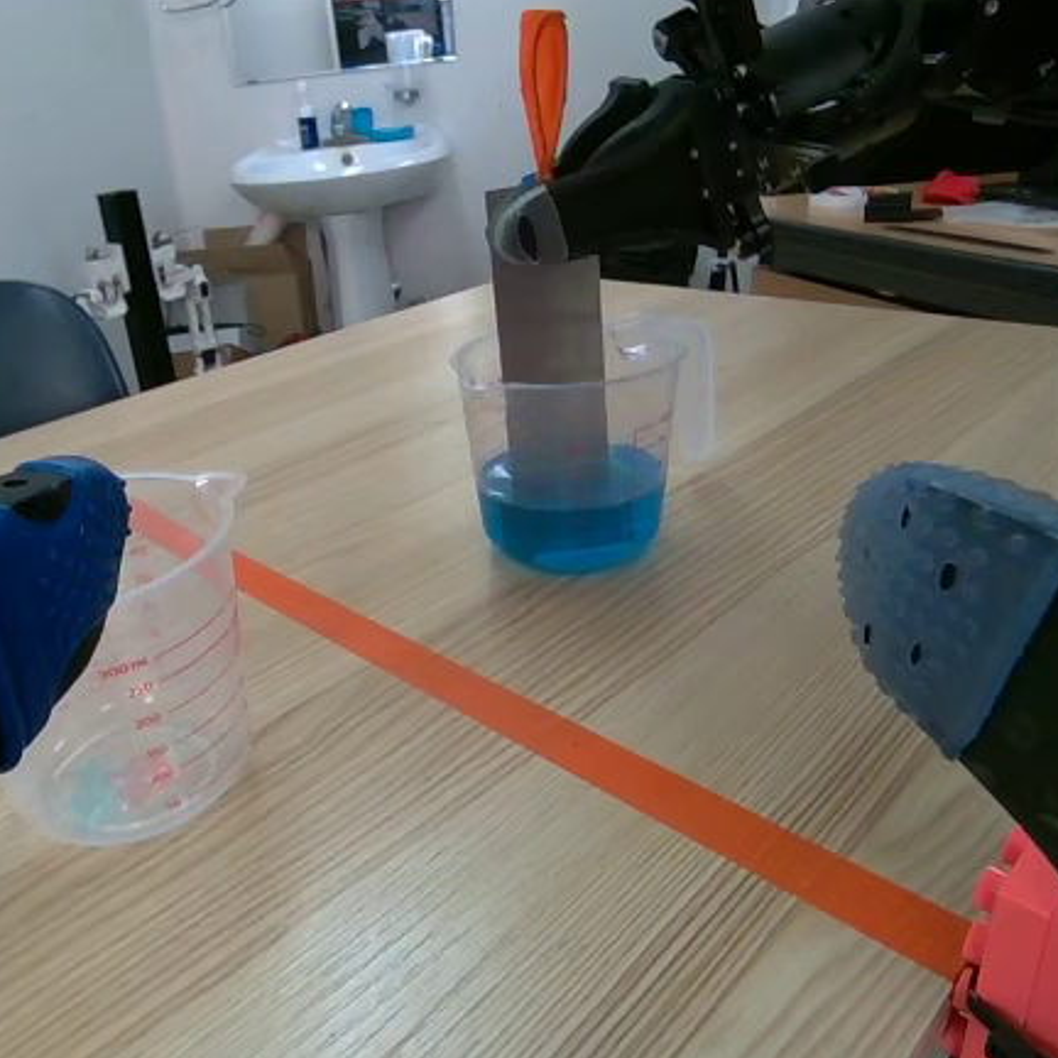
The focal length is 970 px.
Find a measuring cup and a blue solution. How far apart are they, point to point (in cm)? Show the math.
Measuring cup: pixel (566, 456), depth ~ 37.6 cm
Blue solution: pixel (562, 517), depth ~ 39.0 cm
Difference across the image ~ 2.4 cm
Depth difference = 39.0 - 37.6 = 1.4 cm
Total distance = sqrt(difference across the image**2 + depth difference**2) = sqrt(2.4**2 + 1.4**2) = 2.8 cm
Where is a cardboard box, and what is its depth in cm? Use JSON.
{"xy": [273, 273], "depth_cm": 275.2}
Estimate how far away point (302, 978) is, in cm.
23.5
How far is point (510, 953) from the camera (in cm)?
23.6
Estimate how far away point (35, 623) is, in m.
0.10
